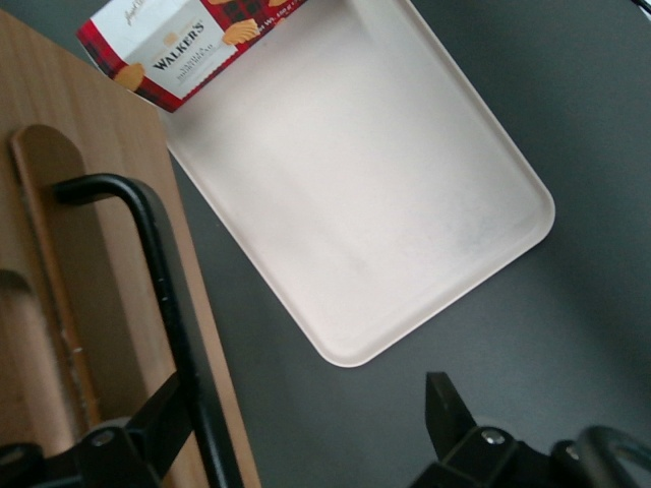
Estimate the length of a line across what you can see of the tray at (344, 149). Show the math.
Real size: about 31.6 cm
Edges: (263, 39), (454, 300)
Apparent size = sqrt((454 - 263)^2 + (300 - 39)^2) = 323 px
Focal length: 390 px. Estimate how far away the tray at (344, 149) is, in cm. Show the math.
Depth = focal length * real size / apparent size = 390 * 31.6 / 323 = 38.2 cm
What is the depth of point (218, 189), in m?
0.395
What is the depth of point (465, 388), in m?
0.392
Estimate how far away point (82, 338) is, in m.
0.134
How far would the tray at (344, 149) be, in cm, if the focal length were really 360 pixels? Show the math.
Depth = focal length * real size / apparent size = 360 * 31.6 / 323 = 35.2 cm
